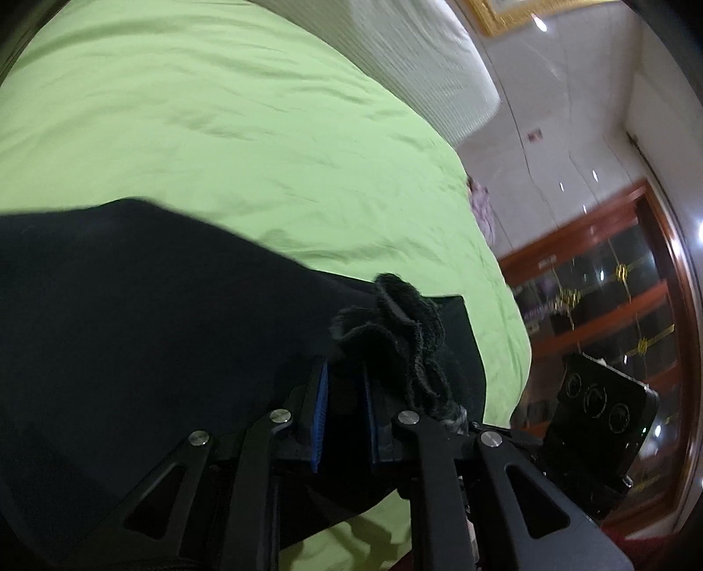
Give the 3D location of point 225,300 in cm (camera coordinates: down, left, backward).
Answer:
(0.3, 6.0, -12.4)

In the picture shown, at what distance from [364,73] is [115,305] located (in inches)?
26.63

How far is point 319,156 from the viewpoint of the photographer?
0.256 meters

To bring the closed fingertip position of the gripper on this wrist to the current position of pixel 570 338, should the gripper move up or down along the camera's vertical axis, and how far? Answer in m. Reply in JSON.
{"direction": "down", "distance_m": 0.307}

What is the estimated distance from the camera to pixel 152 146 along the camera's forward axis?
144 mm

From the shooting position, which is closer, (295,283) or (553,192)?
(295,283)

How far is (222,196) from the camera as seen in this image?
0.172 m

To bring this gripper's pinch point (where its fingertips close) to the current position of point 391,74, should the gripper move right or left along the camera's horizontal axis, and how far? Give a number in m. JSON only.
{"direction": "right", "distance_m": 0.112}

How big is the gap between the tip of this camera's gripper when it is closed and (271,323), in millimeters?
44

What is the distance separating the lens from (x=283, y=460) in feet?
0.209

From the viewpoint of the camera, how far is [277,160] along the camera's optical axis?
0.218 meters

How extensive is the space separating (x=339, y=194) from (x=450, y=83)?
0.685m

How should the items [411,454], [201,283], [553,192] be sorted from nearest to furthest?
1. [411,454]
2. [201,283]
3. [553,192]

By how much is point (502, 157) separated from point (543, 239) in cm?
69.8

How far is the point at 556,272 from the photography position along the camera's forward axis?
1.659 metres

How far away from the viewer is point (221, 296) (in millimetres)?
123

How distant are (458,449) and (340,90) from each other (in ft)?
1.497

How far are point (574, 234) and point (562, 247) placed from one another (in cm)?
14.8

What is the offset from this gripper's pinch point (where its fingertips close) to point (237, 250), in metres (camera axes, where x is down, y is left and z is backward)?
(-0.058, 0.058, -0.004)

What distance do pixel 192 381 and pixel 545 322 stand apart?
7.874 feet

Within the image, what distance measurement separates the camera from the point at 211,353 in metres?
0.115

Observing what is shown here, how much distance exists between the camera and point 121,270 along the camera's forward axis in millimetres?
92

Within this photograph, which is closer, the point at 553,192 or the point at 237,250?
the point at 237,250

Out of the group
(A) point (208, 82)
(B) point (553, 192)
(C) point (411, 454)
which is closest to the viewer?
(C) point (411, 454)

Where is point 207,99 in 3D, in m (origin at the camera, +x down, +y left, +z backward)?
(-0.194, 0.139, -0.190)

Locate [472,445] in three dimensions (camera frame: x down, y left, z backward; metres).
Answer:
(0.047, -0.039, -0.068)
